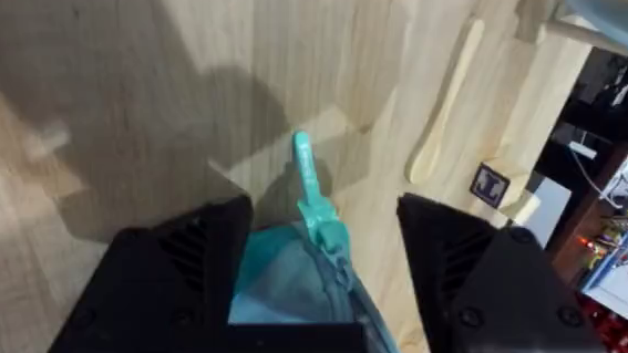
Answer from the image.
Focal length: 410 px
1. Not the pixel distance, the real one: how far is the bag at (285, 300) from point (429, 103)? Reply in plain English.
About 14.6 centimeters.
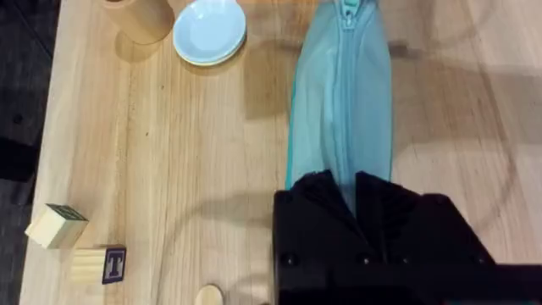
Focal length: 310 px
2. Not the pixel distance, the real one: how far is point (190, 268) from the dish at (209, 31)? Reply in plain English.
About 23.7 centimeters.
